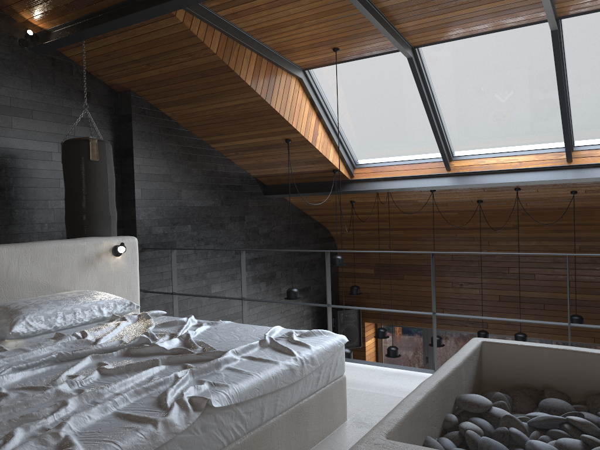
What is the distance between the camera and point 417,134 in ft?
20.6

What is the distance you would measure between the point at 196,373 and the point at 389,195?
5.63m

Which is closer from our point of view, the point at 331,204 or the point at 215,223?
the point at 215,223

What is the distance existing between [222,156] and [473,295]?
454 cm

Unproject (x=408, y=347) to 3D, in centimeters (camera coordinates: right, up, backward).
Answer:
(196, -225, -944)

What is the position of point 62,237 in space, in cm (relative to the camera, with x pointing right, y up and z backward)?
(-233, -13, -510)

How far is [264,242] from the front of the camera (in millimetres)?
7641

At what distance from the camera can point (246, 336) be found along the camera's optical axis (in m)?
2.64

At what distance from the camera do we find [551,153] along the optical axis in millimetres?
5745

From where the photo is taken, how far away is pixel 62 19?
4.59 meters

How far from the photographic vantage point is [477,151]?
6195 mm

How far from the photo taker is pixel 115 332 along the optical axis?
277 cm

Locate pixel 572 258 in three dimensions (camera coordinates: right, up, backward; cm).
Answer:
(396, -51, -757)

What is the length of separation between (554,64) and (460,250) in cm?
392

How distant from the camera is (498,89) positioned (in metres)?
5.44

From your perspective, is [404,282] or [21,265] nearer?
[21,265]

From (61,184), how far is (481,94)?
14.5ft

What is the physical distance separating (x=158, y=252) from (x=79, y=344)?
3.42 meters

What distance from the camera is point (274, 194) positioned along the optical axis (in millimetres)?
7557

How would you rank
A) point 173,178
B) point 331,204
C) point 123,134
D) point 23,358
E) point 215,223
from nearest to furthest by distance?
point 23,358, point 123,134, point 173,178, point 215,223, point 331,204

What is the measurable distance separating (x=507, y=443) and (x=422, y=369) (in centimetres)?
216

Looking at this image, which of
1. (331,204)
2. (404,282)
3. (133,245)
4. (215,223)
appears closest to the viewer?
(133,245)
